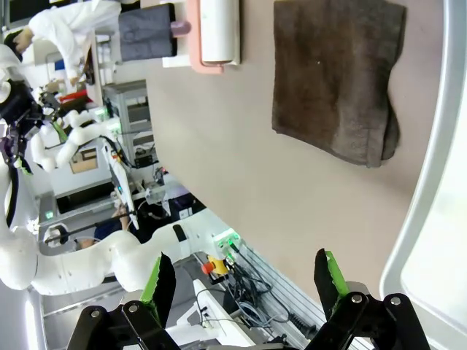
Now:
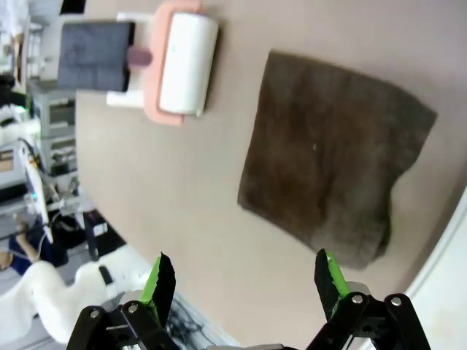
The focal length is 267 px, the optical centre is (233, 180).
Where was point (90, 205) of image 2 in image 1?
[175, 192]
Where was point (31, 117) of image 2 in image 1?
[110, 116]
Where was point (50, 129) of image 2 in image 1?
[130, 125]
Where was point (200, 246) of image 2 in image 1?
[253, 183]
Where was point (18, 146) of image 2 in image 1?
[100, 145]
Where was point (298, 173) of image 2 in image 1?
[311, 89]
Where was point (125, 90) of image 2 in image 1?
[174, 54]
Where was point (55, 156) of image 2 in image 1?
[138, 151]
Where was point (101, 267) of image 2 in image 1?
[175, 226]
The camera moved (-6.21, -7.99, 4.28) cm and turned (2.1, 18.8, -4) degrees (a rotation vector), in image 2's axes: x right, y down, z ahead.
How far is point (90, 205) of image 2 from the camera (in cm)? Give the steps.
Match in image 1: (175, 192)
Lens distortion: too large to triangulate
Depth ≈ 201.0 cm
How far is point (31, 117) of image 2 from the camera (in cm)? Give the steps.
Match in image 1: (110, 116)
Lens distortion: too large to triangulate
Depth ≈ 167.5 cm
